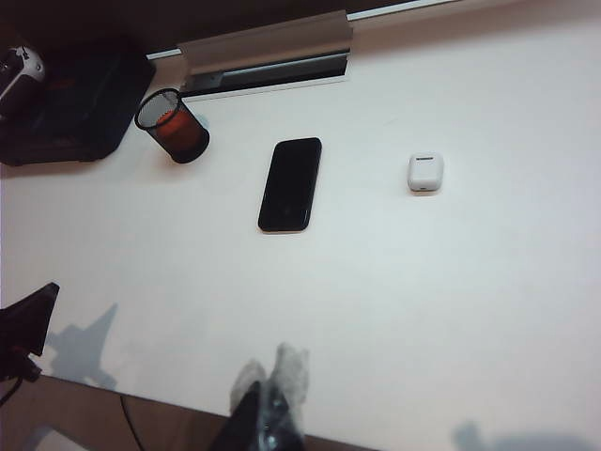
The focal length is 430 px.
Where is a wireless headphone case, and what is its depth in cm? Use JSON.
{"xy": [426, 172], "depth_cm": 57.0}
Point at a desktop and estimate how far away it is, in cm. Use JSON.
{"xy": [488, 282], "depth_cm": 48.8}
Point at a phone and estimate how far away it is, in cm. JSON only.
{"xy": [290, 183], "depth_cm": 65.3}
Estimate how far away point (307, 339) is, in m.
0.532
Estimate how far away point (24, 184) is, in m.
0.944
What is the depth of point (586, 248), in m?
0.469
